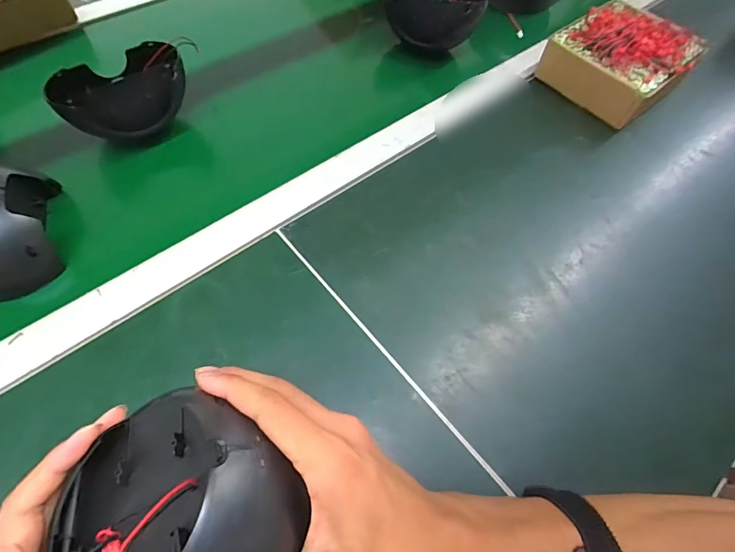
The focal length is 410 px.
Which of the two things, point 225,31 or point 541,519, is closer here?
point 541,519

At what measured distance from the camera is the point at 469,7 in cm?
51.3

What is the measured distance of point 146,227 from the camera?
527mm

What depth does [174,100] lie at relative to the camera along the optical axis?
0.420 metres

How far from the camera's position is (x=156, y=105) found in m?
0.415

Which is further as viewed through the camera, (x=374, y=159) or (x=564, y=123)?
(x=564, y=123)

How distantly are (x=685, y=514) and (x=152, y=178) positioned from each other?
59.5 centimetres

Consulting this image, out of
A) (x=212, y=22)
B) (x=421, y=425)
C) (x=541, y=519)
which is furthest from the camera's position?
(x=212, y=22)

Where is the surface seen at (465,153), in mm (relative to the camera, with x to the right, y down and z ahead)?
(113, -145, 489)

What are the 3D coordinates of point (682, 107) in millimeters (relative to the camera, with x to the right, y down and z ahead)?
(648, -349, 879)

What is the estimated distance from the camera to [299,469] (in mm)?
205

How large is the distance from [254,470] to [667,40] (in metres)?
0.641

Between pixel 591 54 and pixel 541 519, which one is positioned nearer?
pixel 541 519

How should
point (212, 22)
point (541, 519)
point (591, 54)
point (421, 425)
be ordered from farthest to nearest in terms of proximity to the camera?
point (212, 22) → point (591, 54) → point (421, 425) → point (541, 519)

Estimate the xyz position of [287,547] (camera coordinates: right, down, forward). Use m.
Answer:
(-0.040, 0.135, 0.205)

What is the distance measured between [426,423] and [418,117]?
35.4cm

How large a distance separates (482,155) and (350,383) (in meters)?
0.314

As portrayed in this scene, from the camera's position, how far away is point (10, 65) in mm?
525

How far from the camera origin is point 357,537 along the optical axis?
0.204m

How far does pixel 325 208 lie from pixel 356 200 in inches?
1.40

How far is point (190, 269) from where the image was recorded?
0.371 m

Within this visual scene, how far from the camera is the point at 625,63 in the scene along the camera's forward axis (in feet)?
1.666

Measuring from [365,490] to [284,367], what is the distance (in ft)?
0.512
